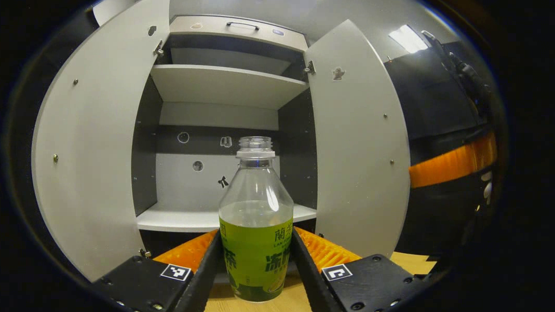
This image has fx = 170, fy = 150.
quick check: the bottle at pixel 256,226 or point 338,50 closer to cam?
Of the bottle at pixel 256,226 and point 338,50, the camera is closer to the bottle at pixel 256,226.
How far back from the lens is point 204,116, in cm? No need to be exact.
The distance from the camera to point 204,116 is 56 cm.
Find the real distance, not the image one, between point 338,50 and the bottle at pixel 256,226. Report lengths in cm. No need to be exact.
Point 338,50 and the bottle at pixel 256,226 are 47 cm apart.
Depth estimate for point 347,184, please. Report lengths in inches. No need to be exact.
The distance between the lens and point 347,184 is 13 in.
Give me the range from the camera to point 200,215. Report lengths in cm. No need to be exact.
The range from the camera to point 200,215 is 39 cm.
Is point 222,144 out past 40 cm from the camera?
yes
